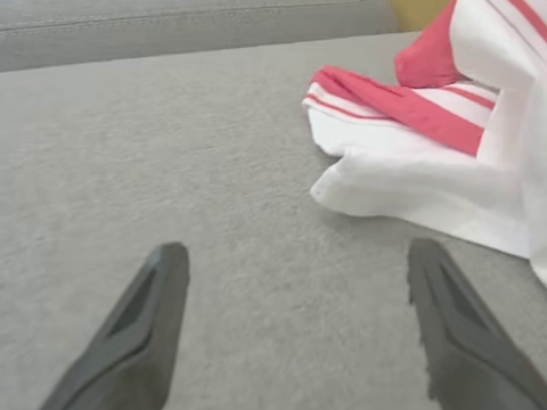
> I'd like the distance from the camera to pixel column 335, row 9. Measure in inches.
22.3 in
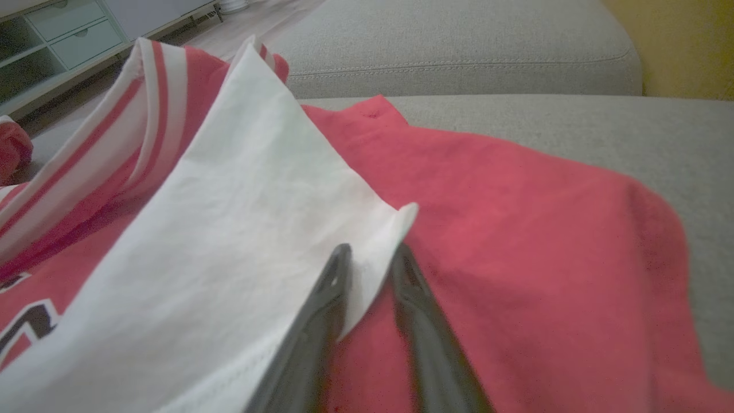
> I'd like the distance from the camera to pixel column 191, row 259. Measure in inches.
3.4 in
